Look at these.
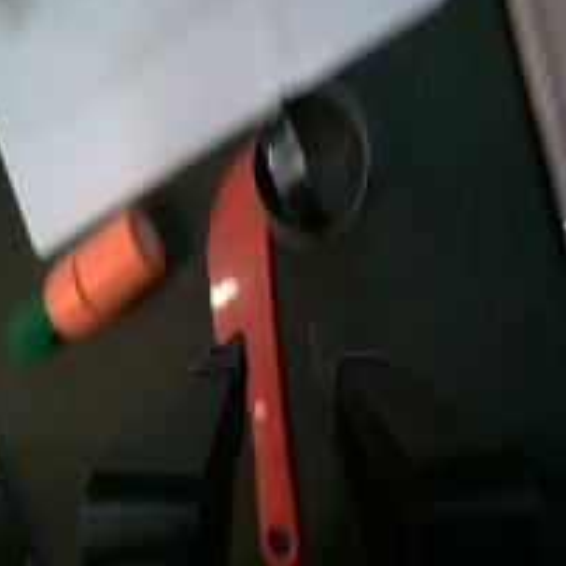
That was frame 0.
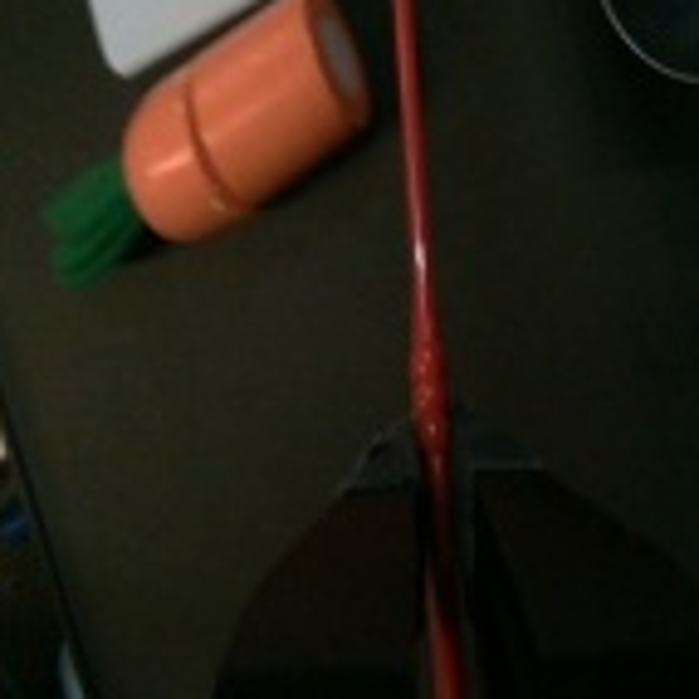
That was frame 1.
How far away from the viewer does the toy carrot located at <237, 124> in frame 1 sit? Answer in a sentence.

The depth is 20.5 cm.

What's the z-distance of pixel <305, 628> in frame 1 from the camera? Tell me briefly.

Around 8.0 cm.

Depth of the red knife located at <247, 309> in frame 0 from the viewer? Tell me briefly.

Maybe 25.2 cm.

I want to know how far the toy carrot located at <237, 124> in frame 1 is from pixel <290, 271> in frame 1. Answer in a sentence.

My estimate is 5.3 cm.

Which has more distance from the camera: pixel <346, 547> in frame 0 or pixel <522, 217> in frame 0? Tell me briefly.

Pixel <346, 547> in frame 0, by depth.

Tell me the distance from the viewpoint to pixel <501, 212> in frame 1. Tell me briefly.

21.6 cm from the camera.

